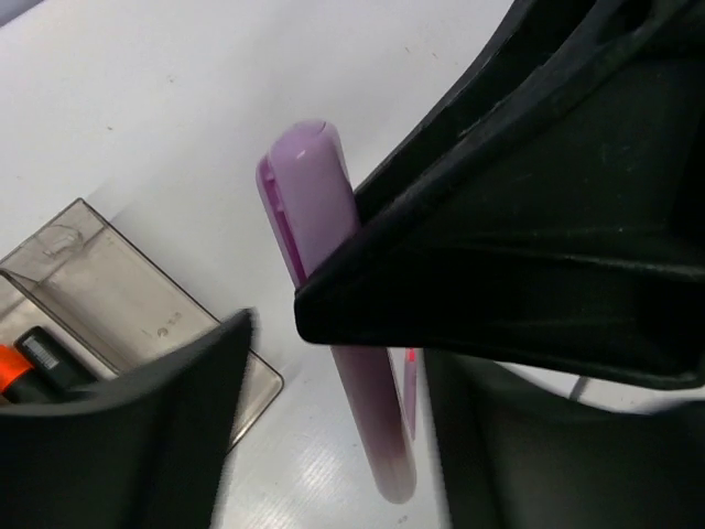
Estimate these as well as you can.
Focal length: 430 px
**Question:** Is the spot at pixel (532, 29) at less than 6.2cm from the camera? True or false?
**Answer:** False

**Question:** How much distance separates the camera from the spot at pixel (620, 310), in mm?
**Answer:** 84mm

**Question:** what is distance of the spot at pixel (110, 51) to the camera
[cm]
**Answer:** 44.1cm

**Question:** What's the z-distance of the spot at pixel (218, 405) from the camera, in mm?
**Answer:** 117mm

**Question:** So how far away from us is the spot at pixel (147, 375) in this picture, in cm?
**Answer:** 8.9cm

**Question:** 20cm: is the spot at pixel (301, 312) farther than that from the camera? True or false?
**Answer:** False

